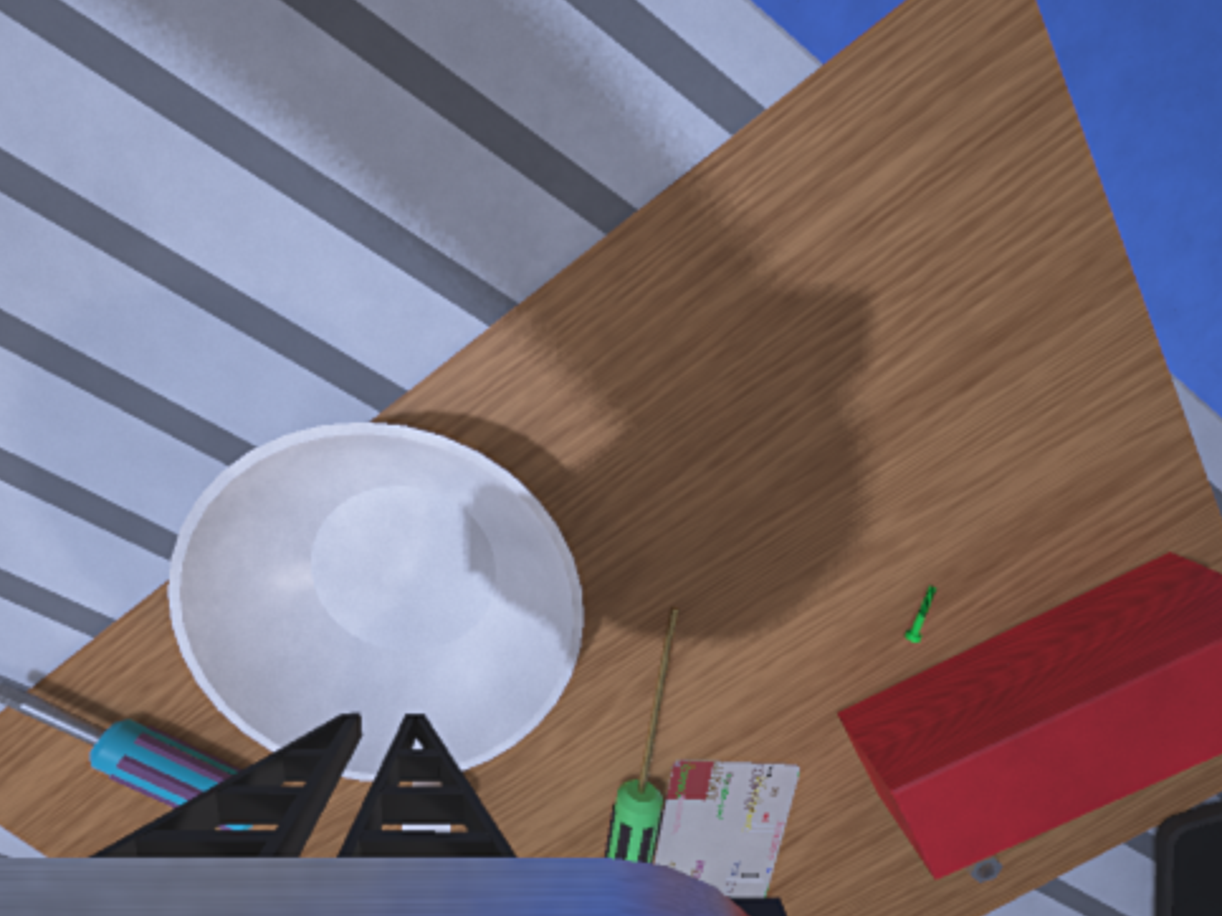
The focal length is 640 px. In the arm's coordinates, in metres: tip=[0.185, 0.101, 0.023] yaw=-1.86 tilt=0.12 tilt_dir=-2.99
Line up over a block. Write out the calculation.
Block: at (1079, 709)
Spot straight below the gripper: (462, 498)
Offset right in the image ≈ 0.200 m
Offset up in the image ≈ -0.061 m
Image right, in the arm's axes = (cos(yaw), sin(yaw)) = (cos(-1.86), sin(-1.86)) = (-0.285, -0.958)
Image up, in the arm's axes = (-sin(yaw), cos(yaw)) = (0.958, -0.285)
Move = offset right * image right + offset up * image up = 0.200 * (-0.285, -0.958) + (-0.061) * (0.958, -0.285) = (-0.115, -0.174) m
New position = tip + move = (0.185, 0.101) + (-0.115, -0.174) = (0.070, -0.073) m
Distance to move = sqrt((-0.115)^2 + (-0.174)^2) = 0.209 m
Lined up to begin with (within 0.02 m)? 0.209 >= 0.02, so no
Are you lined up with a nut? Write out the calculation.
Nut: at (985, 869)
Spot straight below the gripper: (462, 498)
Offset right in the image ≈ 0.225 m
Offset up in the image ≈ -0.179 m
Image right, in the arm's axes = (cos(yaw), sin(yaw)) = (cos(-1.86), sin(-1.86)) = (-0.285, -0.958)
Image up, in the arm's axes = (-sin(yaw), cos(yaw)) = (0.958, -0.285)
Move = offset right * image right + offset up * image up = 0.225 * (-0.285, -0.958) + (-0.179) * (0.958, -0.285) = (-0.236, -0.165) m
New position = tip + move = (0.185, 0.101) + (-0.236, -0.165) = (-0.051, -0.064) m
Distance to move = sqrt((-0.236)^2 + (-0.165)^2) = 0.288 m
Lined up (within 0.02 m)? 0.288 >= 0.02, so no
